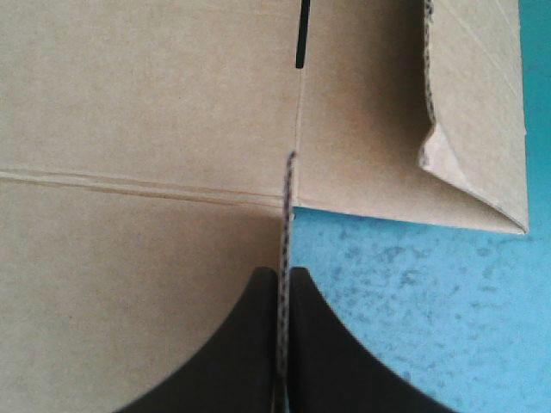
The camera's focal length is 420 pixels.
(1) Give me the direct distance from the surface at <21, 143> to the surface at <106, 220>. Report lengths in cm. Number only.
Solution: 5.2
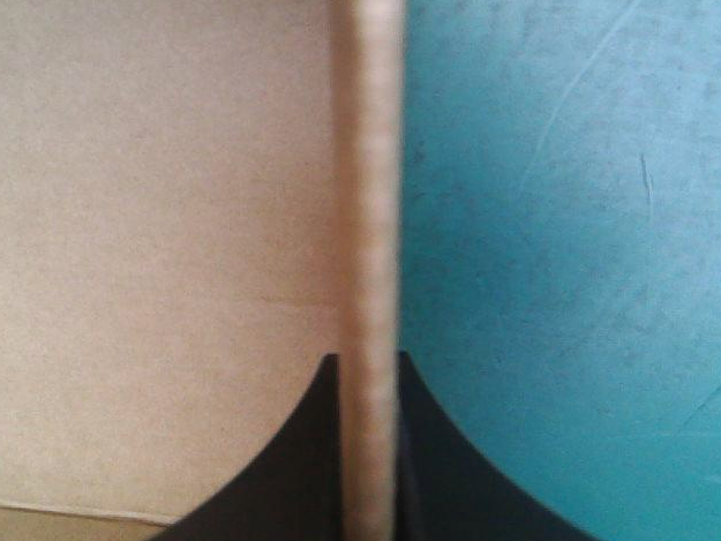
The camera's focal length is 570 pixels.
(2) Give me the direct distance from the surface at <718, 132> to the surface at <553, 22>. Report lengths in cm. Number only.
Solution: 4.6
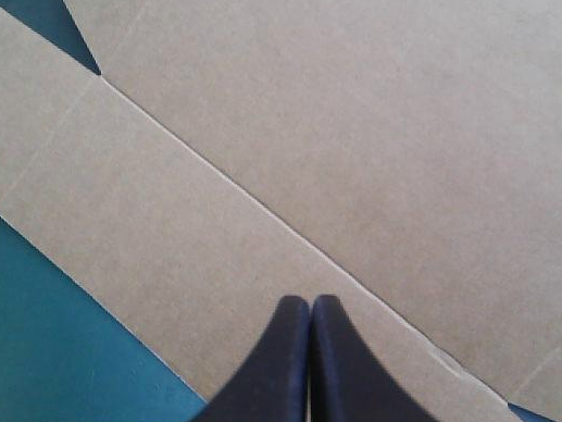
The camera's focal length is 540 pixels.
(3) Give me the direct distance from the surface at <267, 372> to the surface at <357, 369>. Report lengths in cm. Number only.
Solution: 1.4
